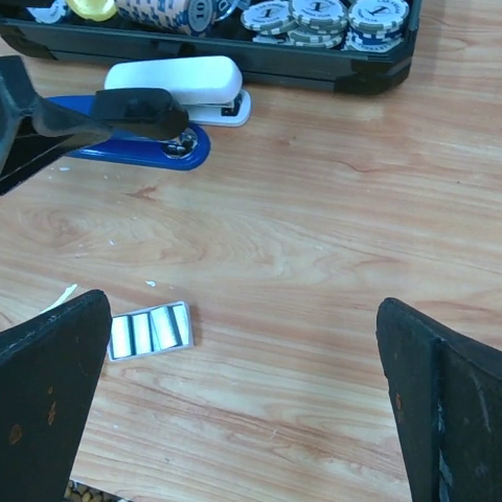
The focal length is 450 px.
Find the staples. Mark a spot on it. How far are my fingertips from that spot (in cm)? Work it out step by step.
Where the fingertips would meet: at (241, 302), depth ~ 14.9 cm
Staples: at (149, 331), depth ~ 29.8 cm
Forward = object depth - fingertip depth = 29.8 - 14.9 = 14.9 cm
Right of the fingertips ~ -6.7 cm
Down from the fingertips ~ 3.7 cm
Distance = sqrt(forward**2 + right**2 + down**2) = sqrt(14.9**2 + (-6.7)**2 + 3.7**2) = 16.8 cm
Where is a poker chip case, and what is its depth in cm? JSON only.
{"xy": [323, 71], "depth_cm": 30.9}
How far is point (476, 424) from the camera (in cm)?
8.1
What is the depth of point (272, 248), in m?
0.311
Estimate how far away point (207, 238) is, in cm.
32.1
